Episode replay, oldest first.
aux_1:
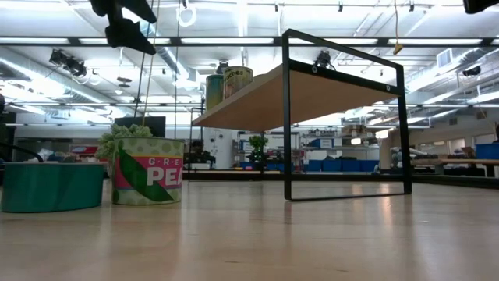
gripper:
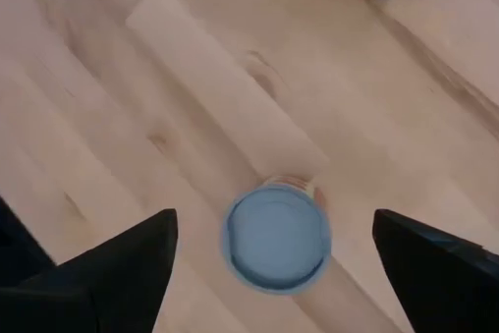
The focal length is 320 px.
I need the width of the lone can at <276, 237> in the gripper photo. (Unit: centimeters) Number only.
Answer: 6.2
